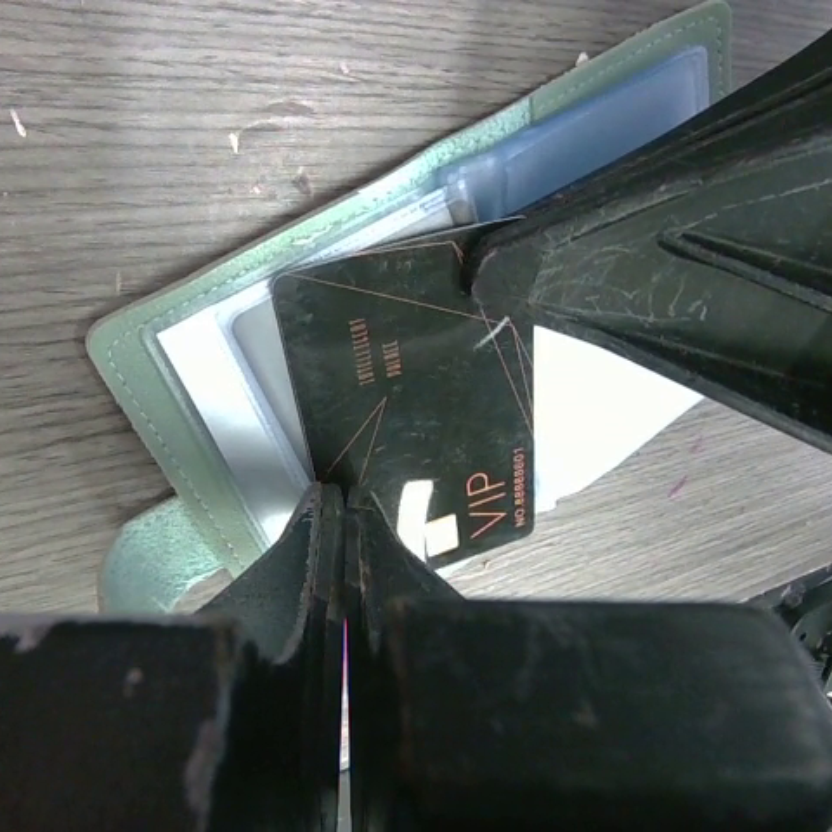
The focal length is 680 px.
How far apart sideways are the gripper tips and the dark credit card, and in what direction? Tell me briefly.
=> About 0.015 m right, I think.
